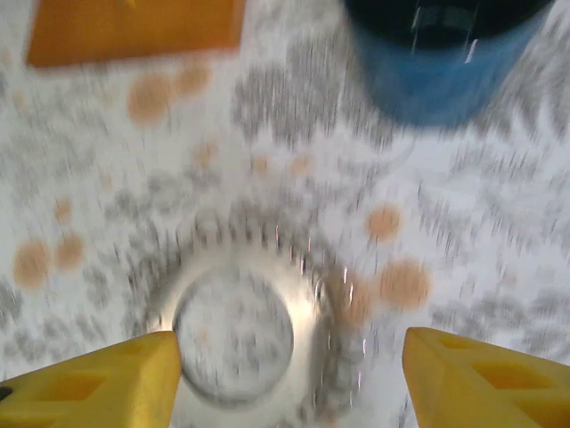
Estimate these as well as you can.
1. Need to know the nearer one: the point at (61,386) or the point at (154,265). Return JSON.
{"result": "point at (61,386)"}
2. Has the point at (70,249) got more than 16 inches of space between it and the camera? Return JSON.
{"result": false}
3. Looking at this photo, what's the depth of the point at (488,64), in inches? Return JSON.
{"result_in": 5.7}
